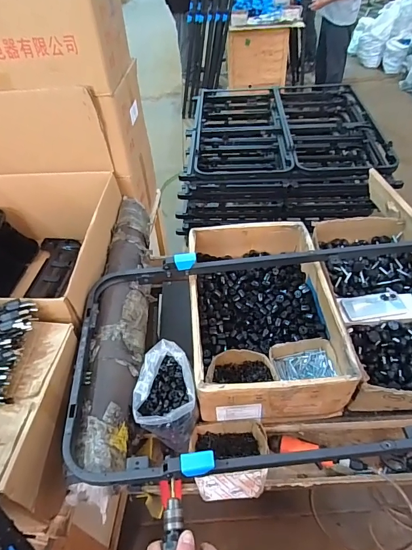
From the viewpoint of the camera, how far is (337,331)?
855 mm

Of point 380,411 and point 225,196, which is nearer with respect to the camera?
point 380,411

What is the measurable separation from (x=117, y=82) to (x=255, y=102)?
5.874 feet

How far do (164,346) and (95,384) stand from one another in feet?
0.56

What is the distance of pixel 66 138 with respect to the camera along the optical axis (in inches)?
44.27

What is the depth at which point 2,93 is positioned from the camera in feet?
3.35

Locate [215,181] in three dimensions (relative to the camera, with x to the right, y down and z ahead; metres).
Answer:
(0.049, -0.461, 1.840)

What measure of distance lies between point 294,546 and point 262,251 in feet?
3.18

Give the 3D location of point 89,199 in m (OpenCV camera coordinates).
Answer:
(-0.396, -0.256, 1.265)

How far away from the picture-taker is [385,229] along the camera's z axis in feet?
3.92

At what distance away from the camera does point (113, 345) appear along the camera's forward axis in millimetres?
831

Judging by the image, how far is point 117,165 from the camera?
1164 mm

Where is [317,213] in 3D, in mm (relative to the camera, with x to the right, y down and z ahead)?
(692, -379, 2311)

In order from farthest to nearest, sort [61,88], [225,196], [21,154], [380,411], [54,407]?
[225,196] > [21,154] > [61,88] > [380,411] > [54,407]

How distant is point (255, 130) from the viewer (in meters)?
2.28

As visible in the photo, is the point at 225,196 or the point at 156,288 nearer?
the point at 156,288

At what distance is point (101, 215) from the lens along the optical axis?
3.452ft

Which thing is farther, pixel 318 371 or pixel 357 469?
pixel 318 371

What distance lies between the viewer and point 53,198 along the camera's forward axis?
4.232ft

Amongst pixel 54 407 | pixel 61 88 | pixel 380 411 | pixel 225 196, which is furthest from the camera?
pixel 225 196

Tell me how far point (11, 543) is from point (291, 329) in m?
0.72

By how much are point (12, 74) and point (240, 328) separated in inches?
35.42

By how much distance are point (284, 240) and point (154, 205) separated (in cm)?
63.1
